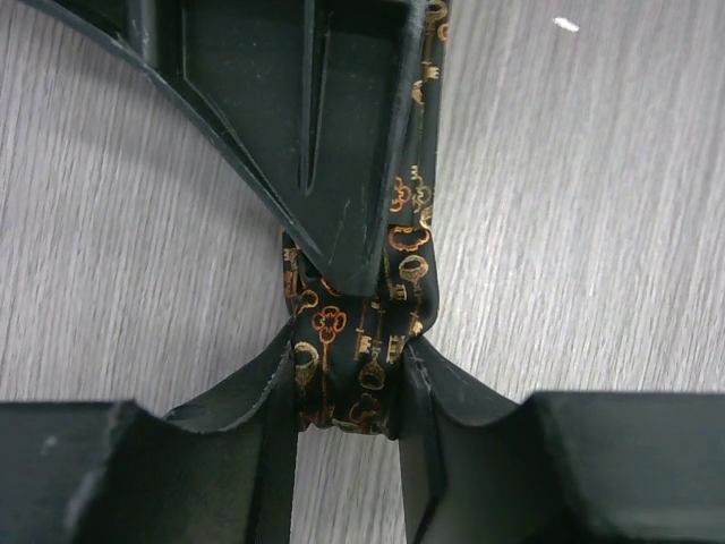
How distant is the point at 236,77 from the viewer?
0.104 m

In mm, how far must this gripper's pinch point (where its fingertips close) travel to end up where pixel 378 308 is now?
30

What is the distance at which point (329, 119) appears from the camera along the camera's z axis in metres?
0.106

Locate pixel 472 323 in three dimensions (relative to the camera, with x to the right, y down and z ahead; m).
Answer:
(0.039, 0.017, 0.158)

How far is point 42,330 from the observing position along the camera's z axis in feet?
0.485

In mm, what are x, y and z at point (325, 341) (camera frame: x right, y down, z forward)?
(-10, 18, 121)

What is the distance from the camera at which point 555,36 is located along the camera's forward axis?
156 mm

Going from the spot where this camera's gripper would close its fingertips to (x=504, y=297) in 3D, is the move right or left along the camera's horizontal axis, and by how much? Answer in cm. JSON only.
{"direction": "right", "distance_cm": 5.4}

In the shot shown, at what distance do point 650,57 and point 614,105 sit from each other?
0.022 metres

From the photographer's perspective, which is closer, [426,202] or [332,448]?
[426,202]

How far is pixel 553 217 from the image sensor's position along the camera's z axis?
0.159 metres

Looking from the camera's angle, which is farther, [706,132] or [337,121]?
[706,132]

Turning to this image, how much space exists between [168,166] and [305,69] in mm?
72

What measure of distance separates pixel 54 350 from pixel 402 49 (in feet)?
0.475

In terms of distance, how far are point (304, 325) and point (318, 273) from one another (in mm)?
15

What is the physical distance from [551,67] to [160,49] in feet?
0.422

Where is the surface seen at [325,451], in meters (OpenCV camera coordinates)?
(-0.013, 0.062, 0.155)

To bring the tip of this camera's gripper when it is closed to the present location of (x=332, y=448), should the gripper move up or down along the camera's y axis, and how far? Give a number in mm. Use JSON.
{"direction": "down", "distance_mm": 43}

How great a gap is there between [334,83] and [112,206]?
3.64 inches

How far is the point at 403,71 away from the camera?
9.7cm

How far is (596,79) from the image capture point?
0.158 metres

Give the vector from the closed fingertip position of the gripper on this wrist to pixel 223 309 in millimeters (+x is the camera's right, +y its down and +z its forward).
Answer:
(-44, -6, 2)

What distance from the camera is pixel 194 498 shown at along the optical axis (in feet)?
0.098

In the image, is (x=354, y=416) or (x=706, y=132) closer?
(x=354, y=416)

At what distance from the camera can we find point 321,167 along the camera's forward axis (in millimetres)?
110
